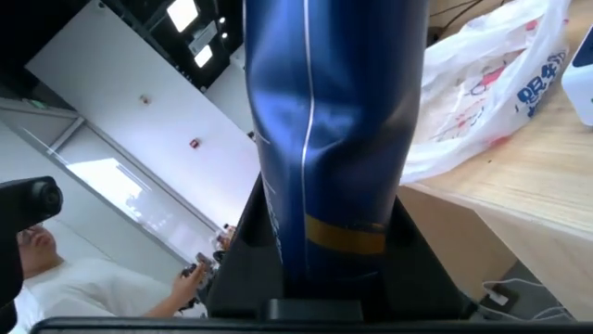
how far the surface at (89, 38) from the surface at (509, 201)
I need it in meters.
4.164 m
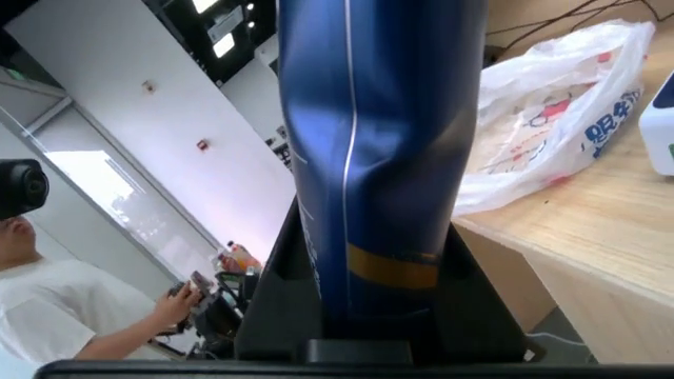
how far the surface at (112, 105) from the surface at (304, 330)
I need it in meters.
3.984 m
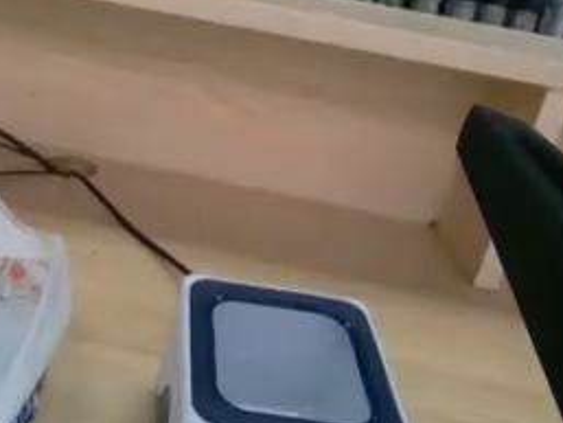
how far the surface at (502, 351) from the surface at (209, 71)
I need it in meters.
0.312 m
